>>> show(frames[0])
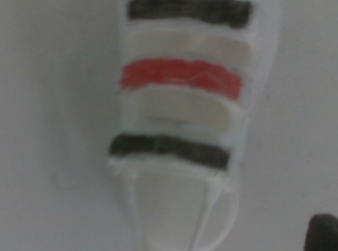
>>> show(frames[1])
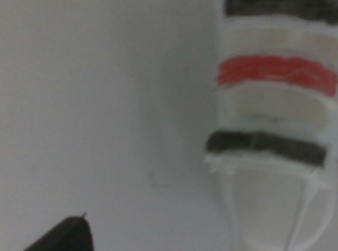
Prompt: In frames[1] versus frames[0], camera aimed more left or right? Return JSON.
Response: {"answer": "left"}

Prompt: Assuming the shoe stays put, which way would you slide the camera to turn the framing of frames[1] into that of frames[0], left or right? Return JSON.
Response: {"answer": "right"}

